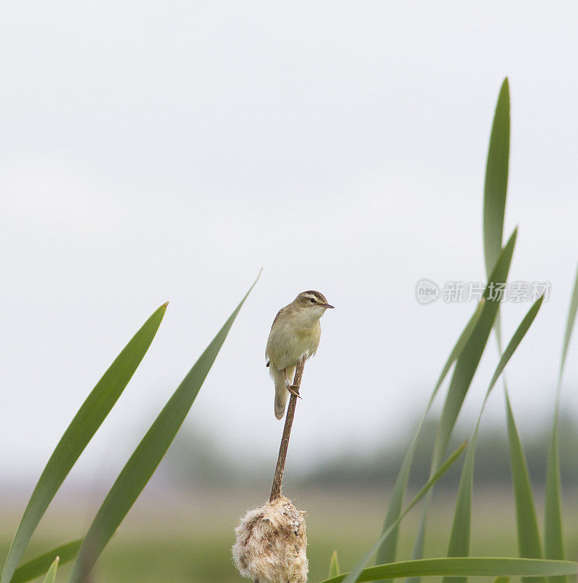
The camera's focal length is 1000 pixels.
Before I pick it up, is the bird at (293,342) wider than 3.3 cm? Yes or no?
yes

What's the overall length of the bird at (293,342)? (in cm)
approx. 12.5 cm

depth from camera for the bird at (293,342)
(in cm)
approx. 93.4 cm

